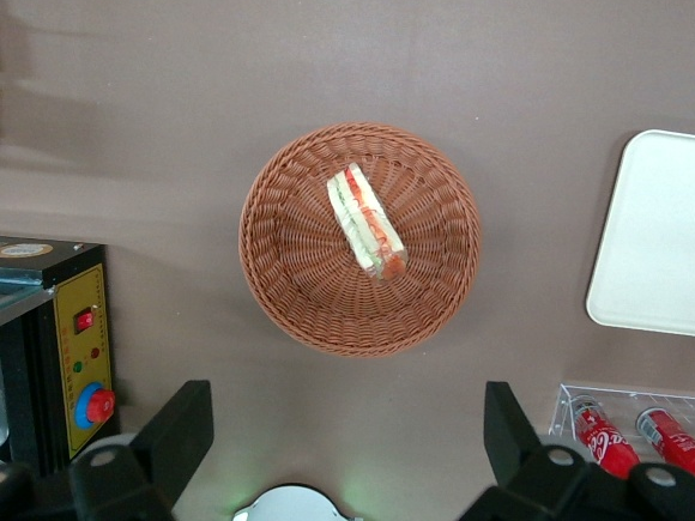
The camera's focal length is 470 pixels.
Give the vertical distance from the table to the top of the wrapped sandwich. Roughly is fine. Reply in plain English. Its top is 13 centimeters up.
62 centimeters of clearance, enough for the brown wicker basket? Yes
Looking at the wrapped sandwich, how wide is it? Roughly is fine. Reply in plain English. About 5 centimeters, judging by the image.
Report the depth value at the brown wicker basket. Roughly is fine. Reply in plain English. Estimated at 61 centimeters.
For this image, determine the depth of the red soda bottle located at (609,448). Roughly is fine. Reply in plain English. About 57 centimeters.
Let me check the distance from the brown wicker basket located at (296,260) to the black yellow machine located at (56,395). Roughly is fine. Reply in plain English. About 32 centimeters.
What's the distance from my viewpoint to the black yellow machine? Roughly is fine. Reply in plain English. Close to 54 centimeters.
